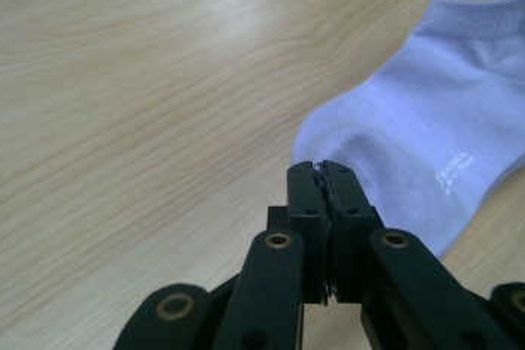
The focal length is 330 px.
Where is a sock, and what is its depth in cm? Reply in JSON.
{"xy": [456, 114], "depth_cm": 16.2}
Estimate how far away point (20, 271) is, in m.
0.161
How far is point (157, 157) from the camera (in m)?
0.196
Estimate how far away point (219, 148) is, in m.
0.202
